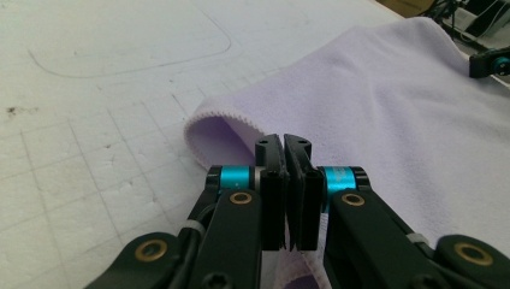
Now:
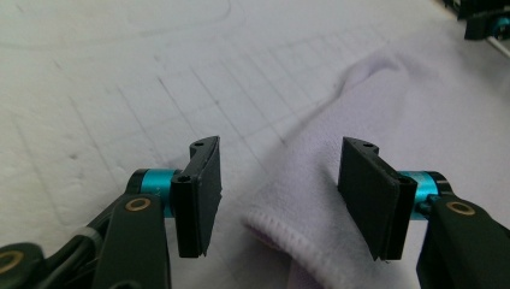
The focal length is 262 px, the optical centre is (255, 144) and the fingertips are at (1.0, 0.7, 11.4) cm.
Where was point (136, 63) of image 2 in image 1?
[156, 85]
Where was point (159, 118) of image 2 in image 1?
[172, 121]
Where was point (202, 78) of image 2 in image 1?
[206, 94]
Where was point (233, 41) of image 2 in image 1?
[233, 67]
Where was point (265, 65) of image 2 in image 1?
[258, 83]
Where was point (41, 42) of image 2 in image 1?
[88, 74]
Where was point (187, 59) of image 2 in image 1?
[194, 81]
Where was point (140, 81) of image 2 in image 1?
[158, 97]
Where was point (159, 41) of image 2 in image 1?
[173, 70]
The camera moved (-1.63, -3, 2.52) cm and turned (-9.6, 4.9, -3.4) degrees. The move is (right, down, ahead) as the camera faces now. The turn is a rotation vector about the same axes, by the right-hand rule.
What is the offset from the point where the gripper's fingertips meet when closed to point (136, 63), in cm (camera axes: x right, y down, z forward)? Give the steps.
In image 1: (156, 85)
Lens distortion: small
With the camera's turn undone = (156, 85) rotated by (9.6, -4.9, 3.4) degrees = (128, 26)
Parallax in y = 26 - 63 = -37 px
Pixels from centre = 26 - 144 = -118 px
Depth = (focal length · move down - pixels from centre · move ahead) / parallax = (262 · (-3) - (-118) · 2.52) / (-37) = (-786 - (-297.36)) / (-37) = -488.64 / (-37) = 13.2 cm
Right of the camera = (x - centre x) · depth / focal length = (136 - 255) · 13.2 / 262 = -6.0 cm
Down from the camera = (y - centre y) · depth / focal length = (63 - 144) · 13.2 / 262 = -4.1 cm
Offset = (right, down, depth) - fingertips = (-6.0, -4.1, 13.2) - (1.0, 0.7, 11.4) = (-7.0, -4.8, 1.8) cm
If I closed now, would that point be between the fingertips? no
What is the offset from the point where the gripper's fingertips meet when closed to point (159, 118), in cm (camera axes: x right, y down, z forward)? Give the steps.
In image 1: (172, 121)
Lens distortion: small
With the camera's turn undone = (172, 121) rotated by (9.6, -4.9, 3.4) degrees = (146, 68)
Parallax in y = 68 - 118 = -50 px
Pixels from centre = 68 - 144 = -76 px
Depth = (focal length · move down - pixels from centre · move ahead) / parallax = (262 · (-3) - (-76) · 2.52) / (-50) = (-786 - (-191.52)) / (-50) = -594.48 / (-50) = 11.9 cm
Right of the camera = (x - centre x) · depth / focal length = (159 - 255) · 11.9 / 262 = -4.4 cm
Down from the camera = (y - centre y) · depth / focal length = (118 - 144) · 11.9 / 262 = -1.2 cm
Offset = (right, down, depth) - fingertips = (-4.4, -1.2, 11.9) - (1.0, 0.7, 11.4) = (-5.4, -1.9, 0.5) cm
If I closed now, would that point be between the fingertips? no
